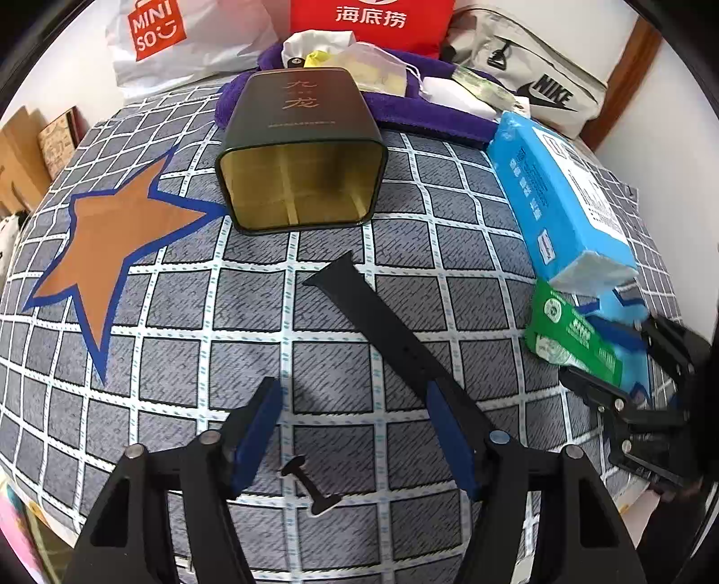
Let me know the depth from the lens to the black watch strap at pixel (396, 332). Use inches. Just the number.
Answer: 5.4
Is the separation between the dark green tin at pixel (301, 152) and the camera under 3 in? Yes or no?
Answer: No
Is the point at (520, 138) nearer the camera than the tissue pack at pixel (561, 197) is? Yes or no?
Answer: No
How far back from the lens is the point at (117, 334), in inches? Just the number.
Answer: 4.5
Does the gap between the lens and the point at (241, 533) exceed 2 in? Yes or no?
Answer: Yes
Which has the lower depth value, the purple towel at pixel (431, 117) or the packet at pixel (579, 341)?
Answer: packet
